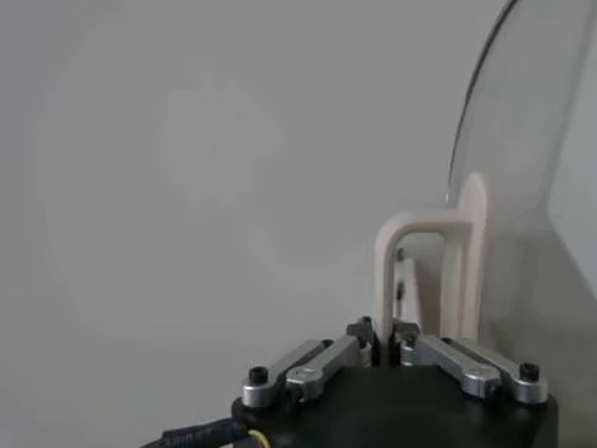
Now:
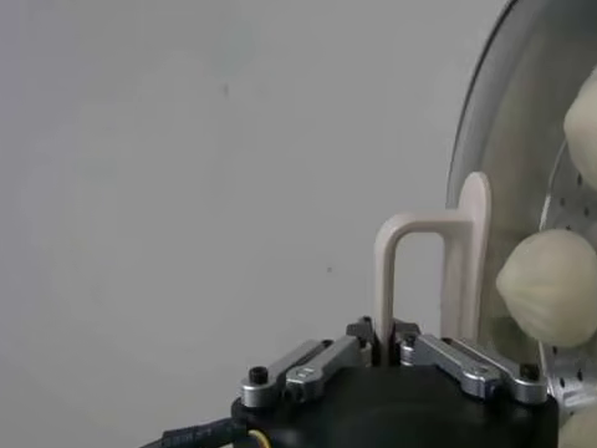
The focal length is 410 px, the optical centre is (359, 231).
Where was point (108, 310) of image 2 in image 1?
out of view
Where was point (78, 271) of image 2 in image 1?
out of view
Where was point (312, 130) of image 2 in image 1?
out of view
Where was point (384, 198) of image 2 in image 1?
out of view
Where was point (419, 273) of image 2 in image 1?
out of view
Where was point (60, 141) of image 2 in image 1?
out of view
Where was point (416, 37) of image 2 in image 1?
out of view
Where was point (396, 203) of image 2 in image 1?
out of view
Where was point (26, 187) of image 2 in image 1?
out of view
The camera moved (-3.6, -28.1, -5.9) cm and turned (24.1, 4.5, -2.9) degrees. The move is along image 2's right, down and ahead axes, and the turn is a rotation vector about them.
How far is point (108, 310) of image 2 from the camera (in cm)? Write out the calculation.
Same point in image 1: out of view, so can't triangulate
Depth by eye ≈ 54.6 cm
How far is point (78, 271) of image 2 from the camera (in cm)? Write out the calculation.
Same point in image 1: out of view, so can't triangulate
Depth by eye ≈ 53.3 cm
